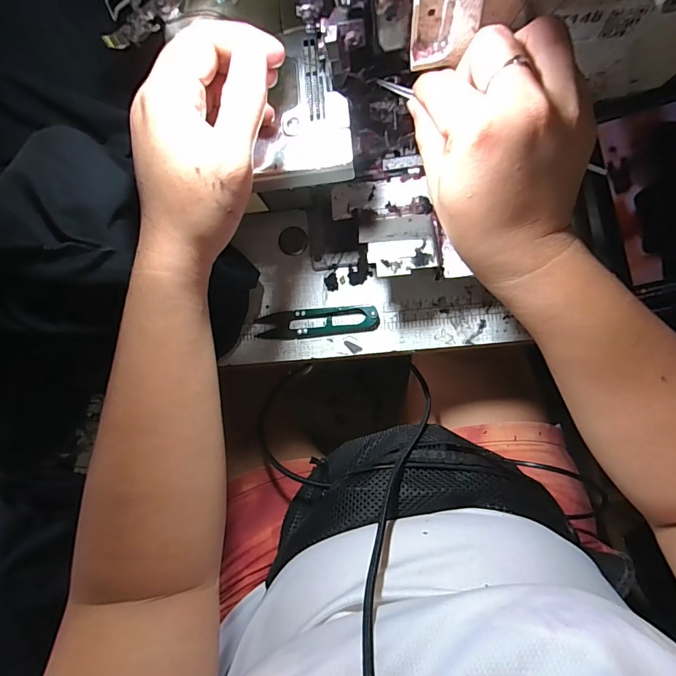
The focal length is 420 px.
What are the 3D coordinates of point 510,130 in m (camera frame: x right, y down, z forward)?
(0.075, -0.090, 0.186)

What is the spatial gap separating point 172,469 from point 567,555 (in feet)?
0.928

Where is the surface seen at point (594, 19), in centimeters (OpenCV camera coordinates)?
(13.5, -16.7, 23.0)

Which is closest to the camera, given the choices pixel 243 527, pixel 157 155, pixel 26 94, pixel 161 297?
pixel 157 155

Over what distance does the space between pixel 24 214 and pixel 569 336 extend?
0.986ft

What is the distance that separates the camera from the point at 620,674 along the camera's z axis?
0.531 ft

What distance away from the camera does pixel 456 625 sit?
208mm

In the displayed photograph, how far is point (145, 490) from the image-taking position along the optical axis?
0.225m

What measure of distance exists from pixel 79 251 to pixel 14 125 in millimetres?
110

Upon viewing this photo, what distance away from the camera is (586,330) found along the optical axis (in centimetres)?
21.7

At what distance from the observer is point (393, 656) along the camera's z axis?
199 mm

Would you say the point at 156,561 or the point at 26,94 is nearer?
the point at 156,561

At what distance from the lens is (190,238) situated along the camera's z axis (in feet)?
0.694

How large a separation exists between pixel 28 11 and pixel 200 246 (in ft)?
0.718

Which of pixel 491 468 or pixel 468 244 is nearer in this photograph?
pixel 468 244

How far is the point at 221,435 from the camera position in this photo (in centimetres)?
26.3

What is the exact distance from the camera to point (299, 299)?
35.6 cm

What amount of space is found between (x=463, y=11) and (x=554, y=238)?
0.117 metres

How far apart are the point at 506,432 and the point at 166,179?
37.2cm

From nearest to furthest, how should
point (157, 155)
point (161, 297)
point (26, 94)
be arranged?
1. point (157, 155)
2. point (161, 297)
3. point (26, 94)

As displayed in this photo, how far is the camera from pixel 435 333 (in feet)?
1.119

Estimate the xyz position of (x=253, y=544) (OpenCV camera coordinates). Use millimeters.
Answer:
(-82, 202, 397)

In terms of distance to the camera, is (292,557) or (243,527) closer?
(292,557)
